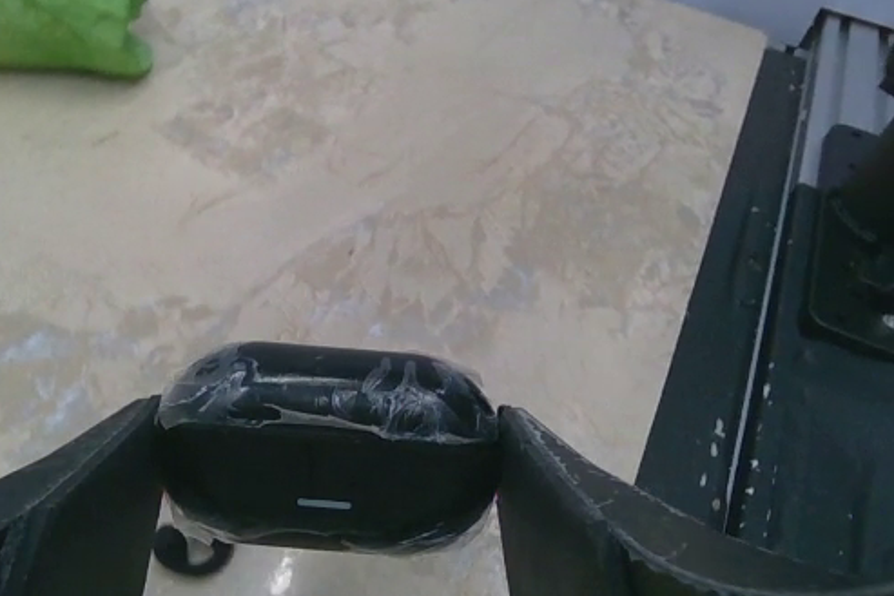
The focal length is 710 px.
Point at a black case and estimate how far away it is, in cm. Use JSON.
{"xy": [327, 448], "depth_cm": 12.5}
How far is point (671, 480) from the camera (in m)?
0.28
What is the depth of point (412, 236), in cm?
35.7
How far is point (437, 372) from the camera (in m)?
0.13
